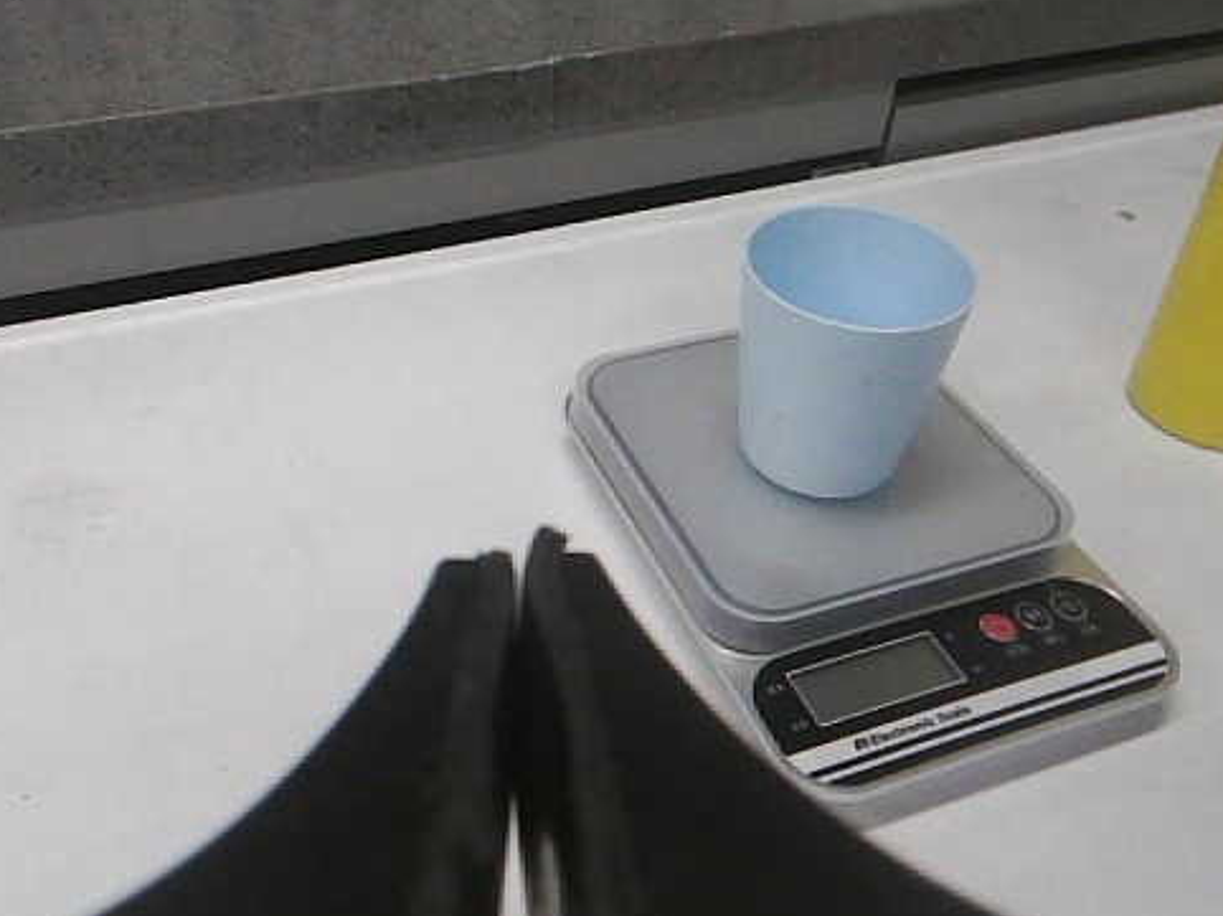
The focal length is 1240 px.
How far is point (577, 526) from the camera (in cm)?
47.6
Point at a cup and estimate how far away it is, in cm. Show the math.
Pixel: (858, 293)
Edge pixels: (829, 496), (869, 212)
Span in pixels = sqrt((869 - 829)**2 + (496 - 212)**2) = 287 px
Actual span ~ 10.0 cm
Depth = focal length * actual span / span in pixels = 1240 * 10.0 / 287 = 43.2 cm
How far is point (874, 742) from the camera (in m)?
0.379
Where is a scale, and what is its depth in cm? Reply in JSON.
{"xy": [914, 640], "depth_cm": 41.1}
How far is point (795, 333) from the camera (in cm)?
39.5
